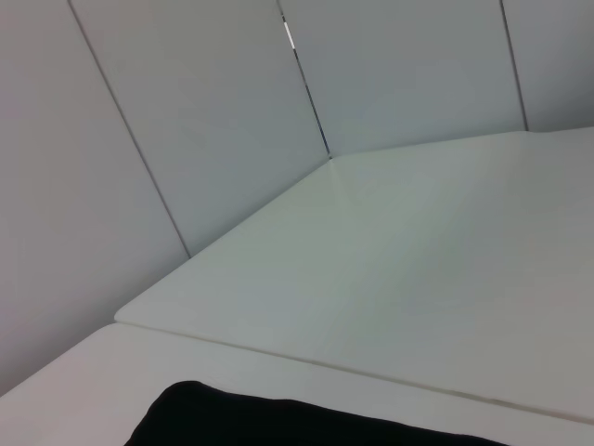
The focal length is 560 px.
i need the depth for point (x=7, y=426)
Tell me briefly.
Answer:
Around 631 mm.
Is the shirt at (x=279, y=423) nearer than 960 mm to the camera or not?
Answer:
yes
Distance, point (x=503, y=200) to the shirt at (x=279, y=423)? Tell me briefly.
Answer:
Around 410 mm, point to point.
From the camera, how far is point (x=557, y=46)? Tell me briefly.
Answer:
Looks like 821 mm.
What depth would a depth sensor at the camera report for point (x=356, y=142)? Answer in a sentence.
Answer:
It's about 1115 mm away.
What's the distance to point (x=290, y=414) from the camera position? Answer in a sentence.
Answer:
It's roughly 474 mm from the lens.
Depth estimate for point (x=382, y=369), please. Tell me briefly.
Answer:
About 487 mm from the camera.
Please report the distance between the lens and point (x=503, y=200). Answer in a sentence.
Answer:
The camera is 707 mm from point (x=503, y=200).
